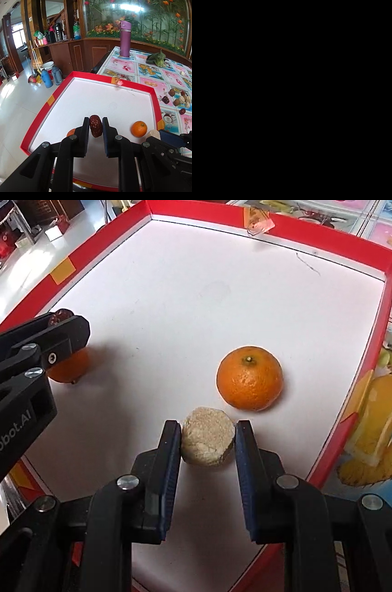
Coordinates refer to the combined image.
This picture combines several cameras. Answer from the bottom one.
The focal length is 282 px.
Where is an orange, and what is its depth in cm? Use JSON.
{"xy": [250, 378], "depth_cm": 12.6}
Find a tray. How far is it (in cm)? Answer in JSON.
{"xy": [389, 284], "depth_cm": 15.5}
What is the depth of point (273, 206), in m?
0.278
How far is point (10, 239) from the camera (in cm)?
295.8
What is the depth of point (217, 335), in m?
0.177
